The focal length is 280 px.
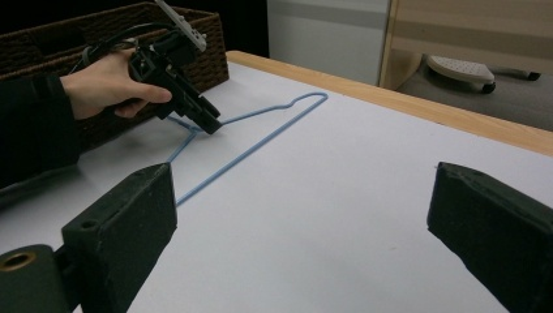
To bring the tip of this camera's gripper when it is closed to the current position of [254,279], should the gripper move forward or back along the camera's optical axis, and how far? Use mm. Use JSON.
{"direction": "forward", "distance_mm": 125}

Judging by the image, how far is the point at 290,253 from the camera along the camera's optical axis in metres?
0.254

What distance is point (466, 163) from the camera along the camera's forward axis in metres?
0.324

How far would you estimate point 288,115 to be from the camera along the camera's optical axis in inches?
17.27

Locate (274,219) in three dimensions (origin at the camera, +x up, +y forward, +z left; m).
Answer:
(-0.064, 0.284, 0.002)

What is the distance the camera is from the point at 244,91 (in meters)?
0.511

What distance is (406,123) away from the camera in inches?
15.62

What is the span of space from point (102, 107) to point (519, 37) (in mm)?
1365

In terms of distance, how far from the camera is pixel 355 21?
1381 millimetres

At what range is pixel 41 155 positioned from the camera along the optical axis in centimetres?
31.5

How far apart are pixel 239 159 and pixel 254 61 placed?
15.04 inches

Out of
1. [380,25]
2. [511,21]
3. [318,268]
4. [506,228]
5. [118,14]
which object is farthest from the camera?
[380,25]

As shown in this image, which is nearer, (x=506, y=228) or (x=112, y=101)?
(x=506, y=228)

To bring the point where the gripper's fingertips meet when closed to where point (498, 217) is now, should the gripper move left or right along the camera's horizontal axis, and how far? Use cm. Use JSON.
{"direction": "right", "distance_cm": 4.7}

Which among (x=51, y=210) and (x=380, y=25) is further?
(x=380, y=25)

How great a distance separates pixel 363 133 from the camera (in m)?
0.385

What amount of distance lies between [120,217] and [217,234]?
0.222 meters

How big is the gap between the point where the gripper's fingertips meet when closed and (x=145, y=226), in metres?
0.059

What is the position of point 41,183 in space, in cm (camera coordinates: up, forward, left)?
(-3.4, 35.8, 29.9)

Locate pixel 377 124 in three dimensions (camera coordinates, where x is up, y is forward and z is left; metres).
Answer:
(0.045, 0.399, -0.143)

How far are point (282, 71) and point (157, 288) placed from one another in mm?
491

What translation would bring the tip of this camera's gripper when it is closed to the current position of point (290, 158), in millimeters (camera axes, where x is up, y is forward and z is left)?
(4, 245, -9)

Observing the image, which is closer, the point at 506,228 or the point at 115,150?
the point at 506,228

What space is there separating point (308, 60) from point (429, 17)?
2.161ft

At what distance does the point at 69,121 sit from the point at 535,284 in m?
0.392

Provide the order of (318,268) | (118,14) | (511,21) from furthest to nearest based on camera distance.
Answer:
(511,21), (118,14), (318,268)

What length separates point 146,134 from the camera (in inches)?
16.79
